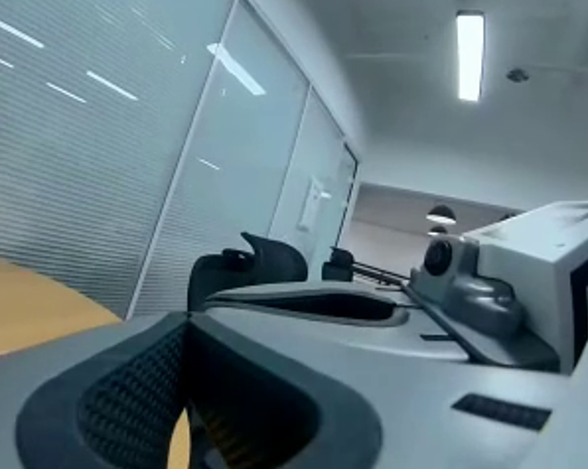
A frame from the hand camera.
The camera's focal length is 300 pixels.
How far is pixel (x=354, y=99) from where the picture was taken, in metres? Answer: Roughly 3.353 metres from the viewpoint.
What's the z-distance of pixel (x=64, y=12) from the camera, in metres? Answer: Pixel (x=64, y=12) sits about 0.627 metres away.
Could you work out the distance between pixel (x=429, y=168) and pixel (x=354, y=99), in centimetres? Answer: About 152.2 centimetres.
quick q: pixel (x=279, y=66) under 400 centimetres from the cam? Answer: yes
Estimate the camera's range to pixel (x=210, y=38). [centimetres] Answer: Approximately 127.1 centimetres.
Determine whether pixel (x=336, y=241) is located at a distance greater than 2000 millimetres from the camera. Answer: yes
